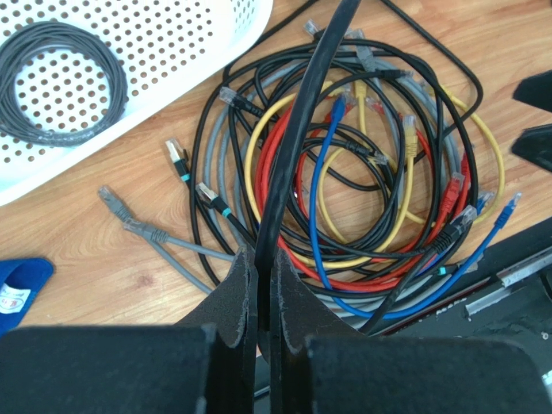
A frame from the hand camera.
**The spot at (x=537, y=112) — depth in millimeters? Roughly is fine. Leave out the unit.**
464

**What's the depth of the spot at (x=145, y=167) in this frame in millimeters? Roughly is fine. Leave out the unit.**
378

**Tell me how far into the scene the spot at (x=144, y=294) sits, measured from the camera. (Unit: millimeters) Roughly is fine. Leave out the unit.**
366

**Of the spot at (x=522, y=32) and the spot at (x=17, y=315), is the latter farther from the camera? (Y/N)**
N

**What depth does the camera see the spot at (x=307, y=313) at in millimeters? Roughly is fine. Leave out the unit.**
83

